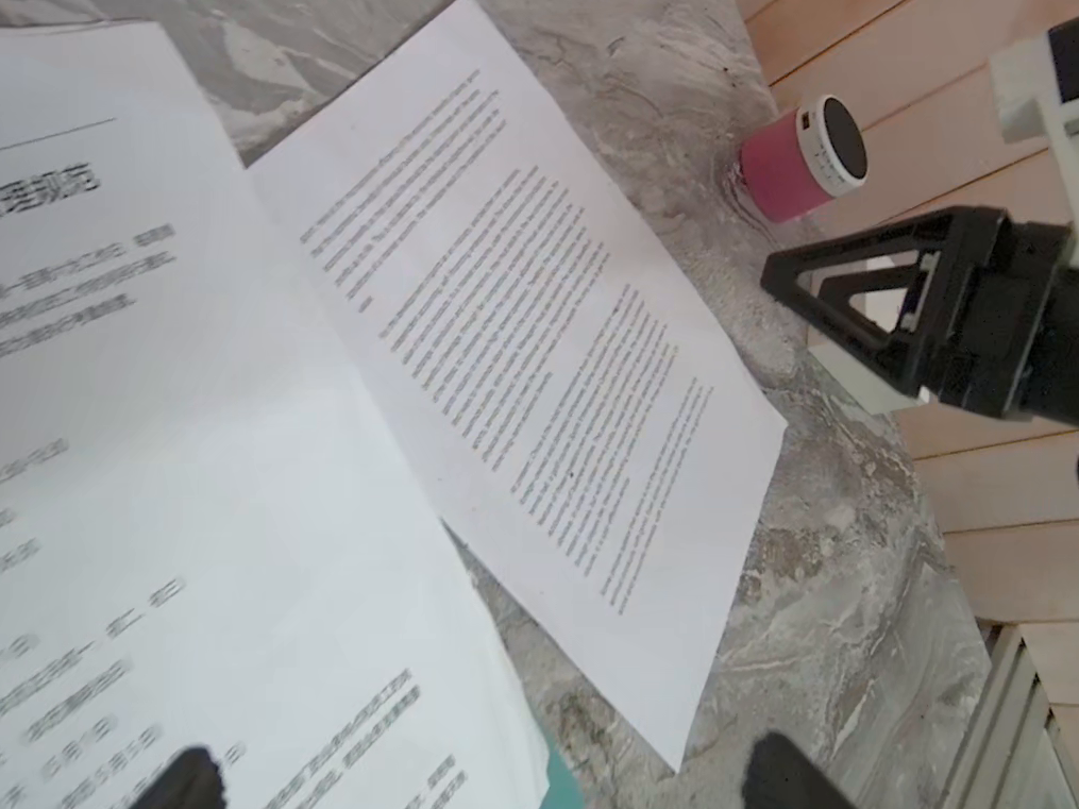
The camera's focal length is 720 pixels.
Would the pink cylindrical speaker be in the half of this photo touching the neighbouring image if the neighbour went on the left?
=> No.
Would placing the pink cylindrical speaker require more free space than placing the paper @ (585,421)?
=> No.
If claim one is that the paper @ (585,421) is narrower than the pink cylindrical speaker and claim two is that the paper @ (585,421) is wider than the pink cylindrical speaker, which is mistaken, claim one or claim two?
=> Claim one.
